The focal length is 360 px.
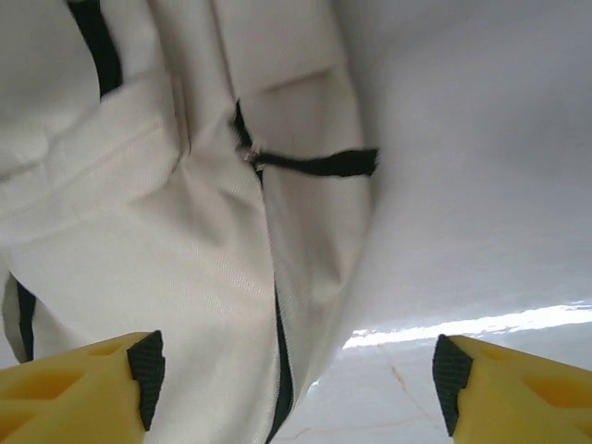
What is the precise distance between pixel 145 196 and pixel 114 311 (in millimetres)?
102

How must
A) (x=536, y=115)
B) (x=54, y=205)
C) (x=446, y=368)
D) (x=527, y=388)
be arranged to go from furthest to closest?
(x=54, y=205)
(x=536, y=115)
(x=446, y=368)
(x=527, y=388)

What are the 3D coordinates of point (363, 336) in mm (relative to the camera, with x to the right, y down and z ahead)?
(36, 60, 192)

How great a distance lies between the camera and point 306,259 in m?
0.15

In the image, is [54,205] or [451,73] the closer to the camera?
[451,73]

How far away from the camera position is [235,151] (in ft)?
0.51

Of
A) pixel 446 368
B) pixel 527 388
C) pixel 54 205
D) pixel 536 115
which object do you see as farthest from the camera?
pixel 54 205

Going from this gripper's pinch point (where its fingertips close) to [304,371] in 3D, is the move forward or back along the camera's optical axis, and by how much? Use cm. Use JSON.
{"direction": "forward", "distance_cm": 6.4}

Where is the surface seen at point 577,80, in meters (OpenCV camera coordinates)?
(0.099, -0.050, 0.126)

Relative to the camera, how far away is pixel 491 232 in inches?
5.92

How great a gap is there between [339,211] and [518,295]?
0.270 ft

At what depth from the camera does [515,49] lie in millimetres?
133

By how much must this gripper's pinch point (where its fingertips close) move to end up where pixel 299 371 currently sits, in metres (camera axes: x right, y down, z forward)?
(0.001, 0.029, 0.059)

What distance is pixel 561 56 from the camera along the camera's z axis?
127 mm

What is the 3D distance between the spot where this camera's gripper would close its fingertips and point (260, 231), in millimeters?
77

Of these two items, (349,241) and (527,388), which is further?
(349,241)

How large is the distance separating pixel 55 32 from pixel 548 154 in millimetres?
216

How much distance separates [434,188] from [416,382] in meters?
0.10

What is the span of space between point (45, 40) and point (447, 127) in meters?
0.19

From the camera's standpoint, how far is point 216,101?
0.16m

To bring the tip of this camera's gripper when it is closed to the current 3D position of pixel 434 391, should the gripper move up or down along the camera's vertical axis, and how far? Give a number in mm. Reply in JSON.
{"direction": "down", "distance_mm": 50}

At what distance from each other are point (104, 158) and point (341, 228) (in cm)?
10.8

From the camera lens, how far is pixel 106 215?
180mm

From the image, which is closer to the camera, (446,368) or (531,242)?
(446,368)

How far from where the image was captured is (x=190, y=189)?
0.17 metres

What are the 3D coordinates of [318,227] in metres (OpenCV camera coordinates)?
(0.010, 0.002, 0.154)

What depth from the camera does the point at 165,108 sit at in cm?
15.2
